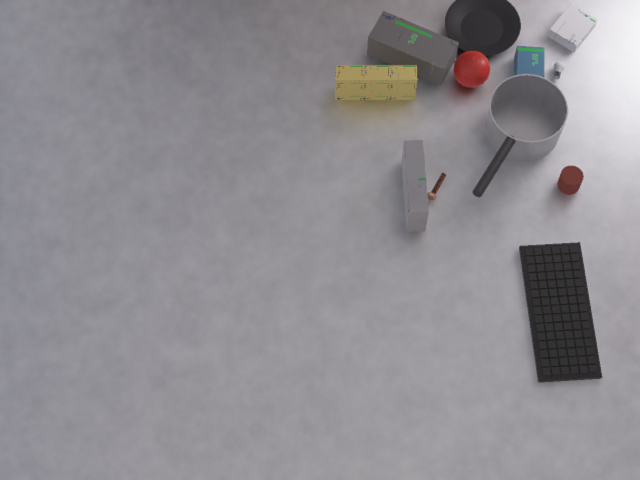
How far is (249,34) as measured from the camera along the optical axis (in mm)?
2920

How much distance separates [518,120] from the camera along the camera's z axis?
9.259 feet

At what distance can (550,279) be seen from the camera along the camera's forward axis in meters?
2.653

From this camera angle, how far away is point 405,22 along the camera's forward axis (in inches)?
112.11

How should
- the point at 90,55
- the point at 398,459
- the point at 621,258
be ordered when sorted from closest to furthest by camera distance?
the point at 398,459 → the point at 621,258 → the point at 90,55

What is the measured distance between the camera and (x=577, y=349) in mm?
2587

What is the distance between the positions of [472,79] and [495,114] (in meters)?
0.095

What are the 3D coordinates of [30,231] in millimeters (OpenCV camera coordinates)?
(-621, -18, 2715)

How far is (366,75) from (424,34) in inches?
6.97

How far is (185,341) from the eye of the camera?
2.612 m

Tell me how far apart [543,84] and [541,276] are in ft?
1.434

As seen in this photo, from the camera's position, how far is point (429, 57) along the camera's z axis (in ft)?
9.218

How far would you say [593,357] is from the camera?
2580mm

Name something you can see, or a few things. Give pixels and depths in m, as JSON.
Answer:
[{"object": "keyboard", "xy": [559, 312], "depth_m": 2.621}]

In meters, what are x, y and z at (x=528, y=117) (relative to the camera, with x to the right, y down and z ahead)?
(0.466, -0.274, 2.825)

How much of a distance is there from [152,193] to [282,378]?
0.510 metres

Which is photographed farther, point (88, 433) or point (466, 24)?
point (466, 24)

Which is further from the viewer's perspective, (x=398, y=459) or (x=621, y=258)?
(x=621, y=258)
